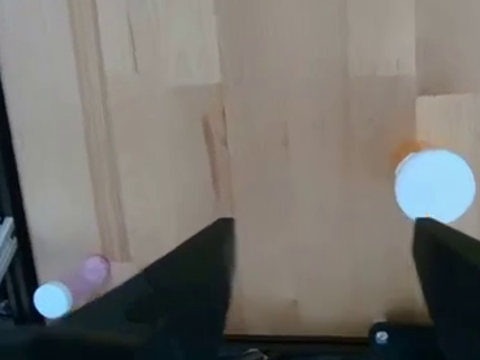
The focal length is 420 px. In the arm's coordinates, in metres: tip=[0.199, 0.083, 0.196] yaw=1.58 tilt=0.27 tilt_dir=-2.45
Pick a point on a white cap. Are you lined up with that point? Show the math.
White cap: pixel (436, 178)
Where the gripper would land: (351, 145)
Offset right in the image ≈ 0.050 m
Offset up in the image ≈ -0.011 m
Image right, in the arm's axes = (cos(yaw), sin(yaw)) = (cos(1.58), sin(1.58)) = (-0.009, 1.000)
Image up, in the arm's axes = (-sin(yaw), cos(yaw)) = (-1.000, -0.009)
Move = offset right × image right + offset up × image up = 0.050 × (-0.009, 1.000) + (-0.011) × (-1.000, -0.009) = (0.011, 0.050) m
Goal = tip + move = (0.199, 0.083) + (0.011, 0.050) = (0.210, 0.133) m
Distance to move = √(0.011² + 0.050²) = 0.051 m
Lined up (within 0.02 m)? 0.051 ≥ 0.02, so no
